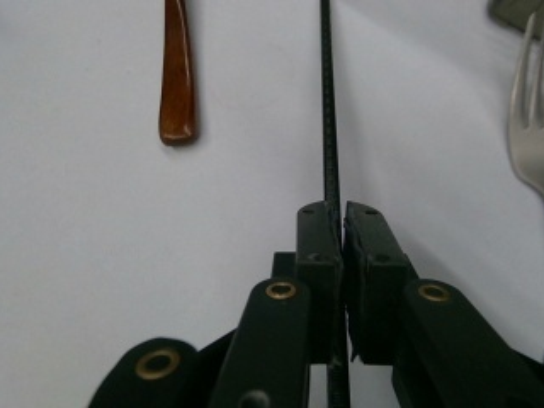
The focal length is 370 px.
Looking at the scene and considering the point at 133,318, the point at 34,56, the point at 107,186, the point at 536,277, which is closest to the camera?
the point at 536,277

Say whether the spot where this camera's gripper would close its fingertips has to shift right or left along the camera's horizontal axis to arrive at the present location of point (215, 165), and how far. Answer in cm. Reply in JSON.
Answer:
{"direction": "left", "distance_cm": 4.0}

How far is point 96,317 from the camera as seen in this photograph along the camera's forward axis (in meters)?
0.137

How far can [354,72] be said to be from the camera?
0.158 m

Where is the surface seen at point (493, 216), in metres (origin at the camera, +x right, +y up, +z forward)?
(0.078, -0.004, 0.124)

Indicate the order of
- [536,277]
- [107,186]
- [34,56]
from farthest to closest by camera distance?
[34,56] → [107,186] → [536,277]

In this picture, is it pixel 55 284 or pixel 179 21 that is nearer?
pixel 55 284

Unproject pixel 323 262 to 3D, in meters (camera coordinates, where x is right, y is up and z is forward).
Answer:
(0.010, -0.012, 0.073)

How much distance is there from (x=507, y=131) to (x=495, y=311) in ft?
0.227

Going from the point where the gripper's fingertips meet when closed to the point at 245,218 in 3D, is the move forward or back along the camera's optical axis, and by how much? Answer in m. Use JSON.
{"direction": "forward", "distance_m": 0.030}

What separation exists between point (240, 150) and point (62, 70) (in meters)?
0.107

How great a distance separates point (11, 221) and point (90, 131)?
49mm

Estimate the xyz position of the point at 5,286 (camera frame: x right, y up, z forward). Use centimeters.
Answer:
(-10.1, -3.2, 14.8)

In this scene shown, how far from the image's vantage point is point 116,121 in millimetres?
171

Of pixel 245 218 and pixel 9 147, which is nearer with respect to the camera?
pixel 245 218

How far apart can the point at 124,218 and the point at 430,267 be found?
117mm

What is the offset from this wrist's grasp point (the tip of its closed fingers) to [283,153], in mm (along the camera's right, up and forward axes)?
(-12, 27, 37)

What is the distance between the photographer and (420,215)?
12.9cm

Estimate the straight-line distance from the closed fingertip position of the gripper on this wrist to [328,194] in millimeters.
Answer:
13

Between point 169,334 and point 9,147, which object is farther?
point 9,147

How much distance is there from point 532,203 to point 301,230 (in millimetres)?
93

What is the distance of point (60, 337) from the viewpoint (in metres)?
0.136

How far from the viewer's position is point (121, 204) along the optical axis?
0.153 metres

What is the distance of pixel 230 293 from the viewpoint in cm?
13.1

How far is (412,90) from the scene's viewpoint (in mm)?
149

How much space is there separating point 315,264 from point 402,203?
0.071 metres

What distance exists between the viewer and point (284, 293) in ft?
0.230
